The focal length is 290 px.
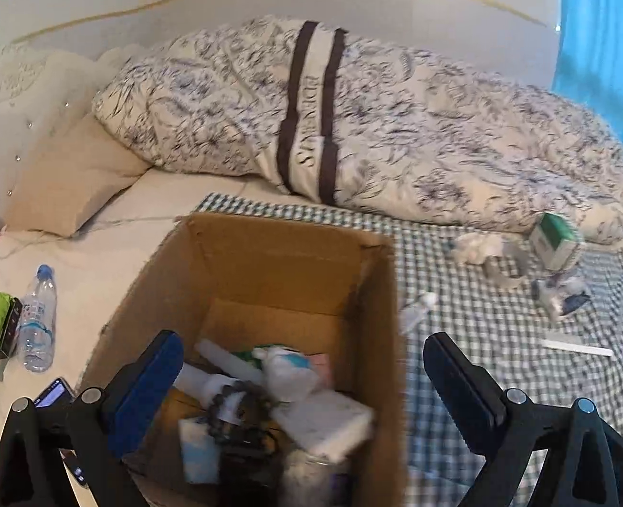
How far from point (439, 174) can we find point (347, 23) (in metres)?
0.872

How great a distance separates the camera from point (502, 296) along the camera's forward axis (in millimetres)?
404

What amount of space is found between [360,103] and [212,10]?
37.07 inches

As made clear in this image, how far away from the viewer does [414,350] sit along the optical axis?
13.57 inches

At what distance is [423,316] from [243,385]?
25.5 centimetres

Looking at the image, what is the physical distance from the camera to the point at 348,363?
1.087 feet

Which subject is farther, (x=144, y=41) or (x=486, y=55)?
(x=144, y=41)

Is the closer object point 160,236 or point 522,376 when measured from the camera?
point 522,376

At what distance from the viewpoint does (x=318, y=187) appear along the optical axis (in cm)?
54.2

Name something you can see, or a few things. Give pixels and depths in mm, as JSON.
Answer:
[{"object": "cardboard box", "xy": [276, 257], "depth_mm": 323}]

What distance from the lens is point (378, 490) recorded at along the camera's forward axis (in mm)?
150

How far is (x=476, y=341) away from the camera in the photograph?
13.67 inches

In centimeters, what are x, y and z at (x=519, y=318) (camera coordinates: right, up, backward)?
(32.5, -10.1, -36.8)

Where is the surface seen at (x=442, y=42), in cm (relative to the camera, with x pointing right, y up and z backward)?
(54.6, 85.6, -88.5)

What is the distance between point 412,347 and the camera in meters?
0.347

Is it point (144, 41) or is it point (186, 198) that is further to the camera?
point (144, 41)

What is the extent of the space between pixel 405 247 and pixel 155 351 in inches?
17.99

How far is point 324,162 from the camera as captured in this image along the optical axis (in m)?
0.524
